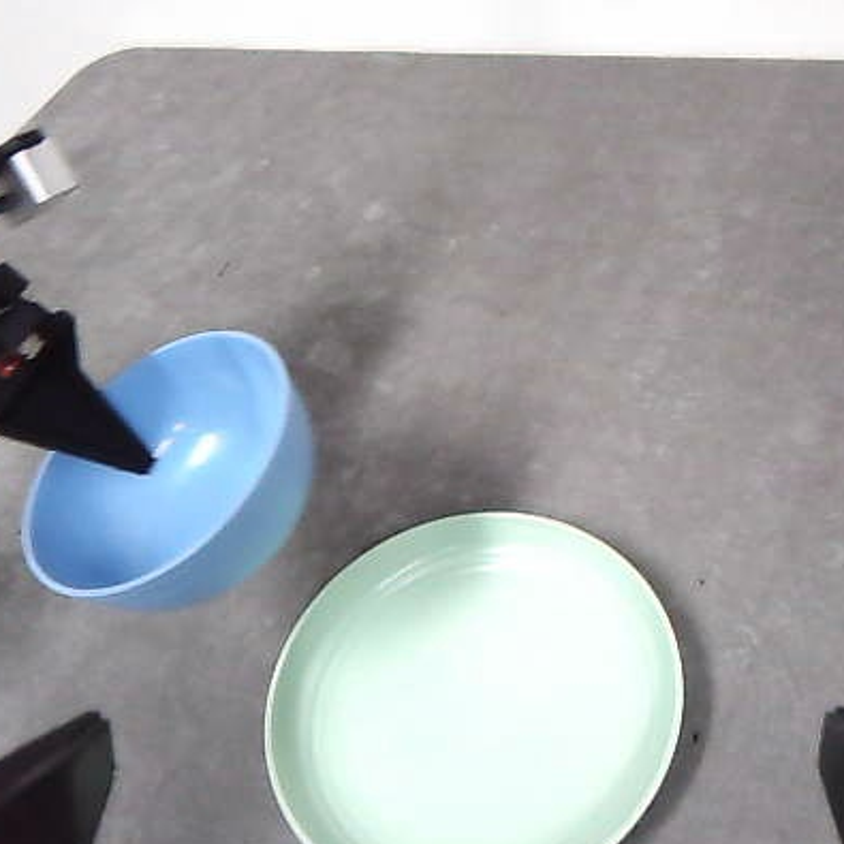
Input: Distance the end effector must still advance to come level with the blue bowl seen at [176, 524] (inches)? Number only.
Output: 12.4
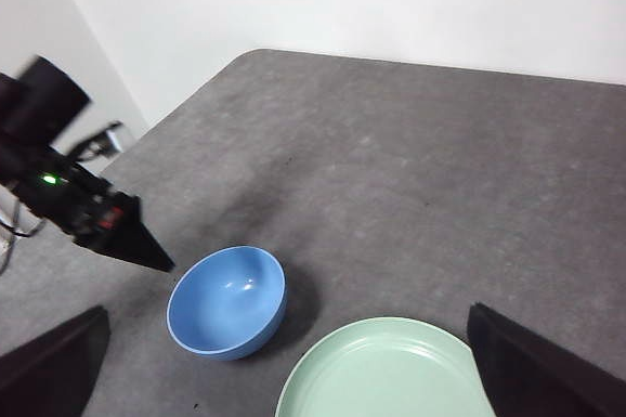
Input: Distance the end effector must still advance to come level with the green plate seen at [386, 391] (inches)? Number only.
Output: 10.0
